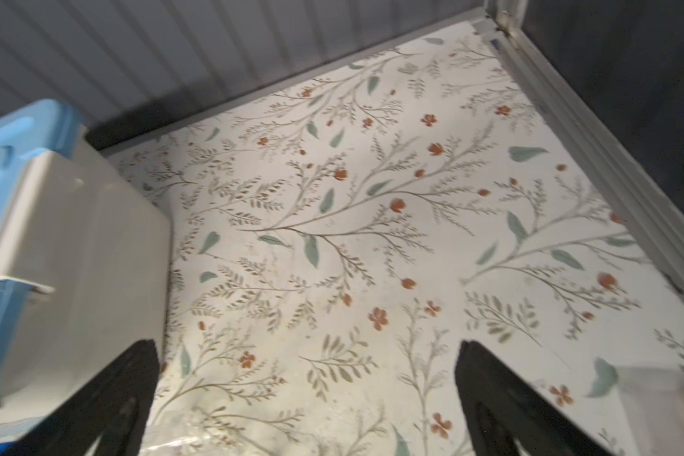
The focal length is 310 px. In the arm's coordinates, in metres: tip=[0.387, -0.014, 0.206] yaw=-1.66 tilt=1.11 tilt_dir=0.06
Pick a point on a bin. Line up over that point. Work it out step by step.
Bin: at (25, 244)
Going straight down, the gripper lands at: (375, 393)
Offset right in the picture ≈ -0.189 m
Offset up in the picture ≈ 0.071 m
Picture right, in the arm's axes = (cos(yaw), sin(yaw)) = (cos(-1.66), sin(-1.66)) = (-0.089, -0.996)
Picture up, in the arm's axes = (-sin(yaw), cos(yaw)) = (0.996, -0.089)
Move = offset right * picture right + offset up * picture up = -0.189 * (-0.089, -0.996) + 0.071 * (0.996, -0.089) = (0.088, 0.182) m
New position = tip + move = (0.387, -0.014) + (0.088, 0.182) = (0.475, 0.168) m
Distance to move = sqrt(0.088^2 + 0.182^2) = 0.202 m
Lined up before the move (within 0.02 m)? 0.202 >= 0.02, so no
